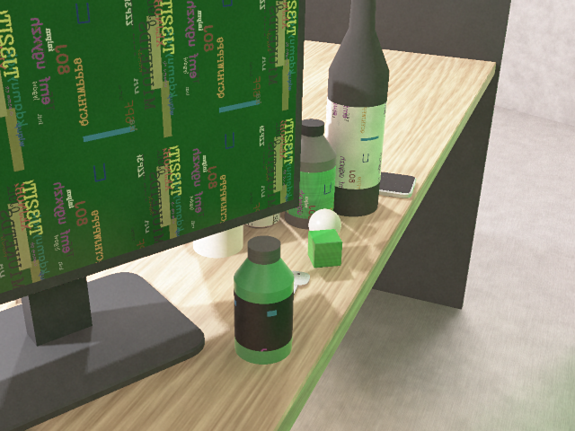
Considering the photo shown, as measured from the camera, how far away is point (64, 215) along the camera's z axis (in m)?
0.615

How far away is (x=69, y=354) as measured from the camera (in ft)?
2.131

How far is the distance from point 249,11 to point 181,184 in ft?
0.573

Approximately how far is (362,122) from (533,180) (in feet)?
7.011

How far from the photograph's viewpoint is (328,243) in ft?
2.636

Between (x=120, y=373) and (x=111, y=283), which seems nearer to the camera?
(x=120, y=373)

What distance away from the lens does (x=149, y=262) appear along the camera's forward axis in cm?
81.8

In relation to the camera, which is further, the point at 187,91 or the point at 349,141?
the point at 349,141

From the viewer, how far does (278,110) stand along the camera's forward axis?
72.3 cm

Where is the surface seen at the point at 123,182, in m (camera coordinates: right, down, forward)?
(-0.148, -0.030, 0.640)

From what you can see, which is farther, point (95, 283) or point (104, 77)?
point (95, 283)

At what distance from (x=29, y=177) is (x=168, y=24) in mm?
174

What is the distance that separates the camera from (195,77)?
647mm

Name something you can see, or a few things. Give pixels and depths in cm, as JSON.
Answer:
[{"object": "bottle", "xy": [263, 303], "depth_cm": 62.8}, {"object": "ball", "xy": [324, 221], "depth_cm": 84.9}, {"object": "cube", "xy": [324, 248], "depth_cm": 80.5}]

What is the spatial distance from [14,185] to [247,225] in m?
0.366

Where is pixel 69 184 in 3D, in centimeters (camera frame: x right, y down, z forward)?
(-18.7, -2.7, 60.8)

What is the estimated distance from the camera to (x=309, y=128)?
0.858 meters

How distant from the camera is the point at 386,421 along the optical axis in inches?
62.47
